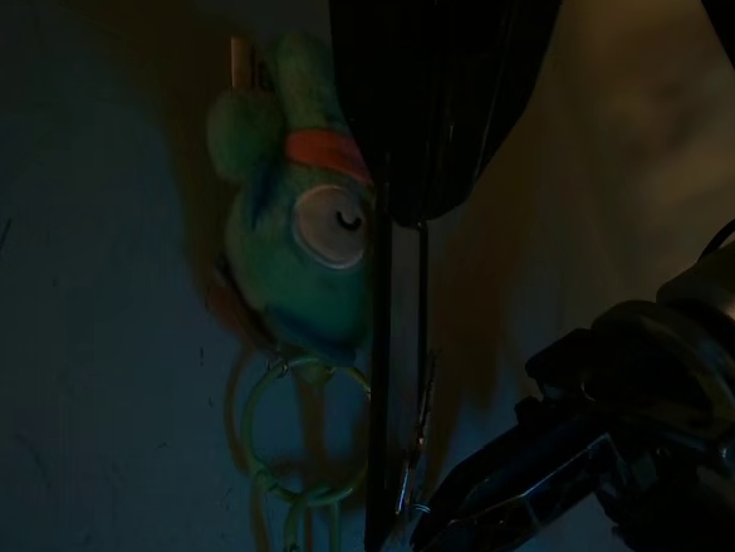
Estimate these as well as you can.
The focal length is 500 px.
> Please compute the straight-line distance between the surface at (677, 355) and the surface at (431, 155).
I get 13.2 centimeters.
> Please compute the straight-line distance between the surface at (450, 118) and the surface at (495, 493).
I get 10.9 centimeters.
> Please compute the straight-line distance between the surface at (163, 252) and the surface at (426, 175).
I get 10.8 centimeters.
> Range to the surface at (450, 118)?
It's roughly 7.1 centimeters from the lens.
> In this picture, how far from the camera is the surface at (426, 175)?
It's 7.9 centimeters away.
